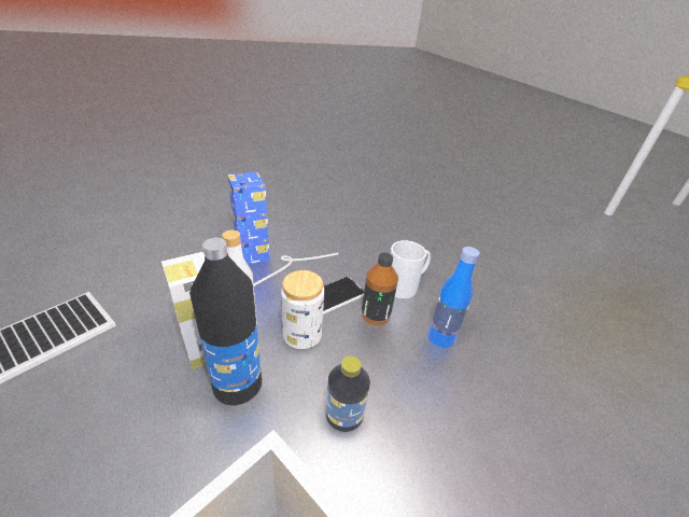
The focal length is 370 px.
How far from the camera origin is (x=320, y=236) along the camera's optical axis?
108.3 centimetres

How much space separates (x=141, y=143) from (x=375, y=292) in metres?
1.336

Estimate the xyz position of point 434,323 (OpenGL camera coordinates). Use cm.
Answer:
(18.7, -13.6, -76.2)

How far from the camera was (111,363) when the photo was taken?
2.247ft

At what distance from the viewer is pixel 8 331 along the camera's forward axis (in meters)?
0.705

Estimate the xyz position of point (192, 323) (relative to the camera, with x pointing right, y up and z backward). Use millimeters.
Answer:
(-261, -112, -626)

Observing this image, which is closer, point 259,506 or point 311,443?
point 259,506

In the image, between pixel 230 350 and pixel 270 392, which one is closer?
pixel 230 350

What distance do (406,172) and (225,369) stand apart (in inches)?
45.81

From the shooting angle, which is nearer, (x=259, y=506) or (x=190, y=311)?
(x=259, y=506)

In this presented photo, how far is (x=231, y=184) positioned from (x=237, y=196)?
29 millimetres

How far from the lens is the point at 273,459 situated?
37.6cm

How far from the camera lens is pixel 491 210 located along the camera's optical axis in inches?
51.15

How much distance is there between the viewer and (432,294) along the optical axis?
2.990 ft

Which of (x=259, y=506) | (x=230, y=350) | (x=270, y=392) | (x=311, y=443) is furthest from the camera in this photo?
(x=270, y=392)

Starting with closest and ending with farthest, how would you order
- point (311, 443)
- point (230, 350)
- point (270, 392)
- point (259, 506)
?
point (259, 506) → point (230, 350) → point (311, 443) → point (270, 392)

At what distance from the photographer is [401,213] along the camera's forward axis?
4.037 ft

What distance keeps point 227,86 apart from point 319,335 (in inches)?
89.57

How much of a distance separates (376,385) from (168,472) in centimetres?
36.3

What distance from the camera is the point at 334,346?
2.485 feet

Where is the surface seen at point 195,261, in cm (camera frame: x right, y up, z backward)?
(-25.2, -0.5, -61.7)

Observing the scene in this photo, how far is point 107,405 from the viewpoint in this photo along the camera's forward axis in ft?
2.031

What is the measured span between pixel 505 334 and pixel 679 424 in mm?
325
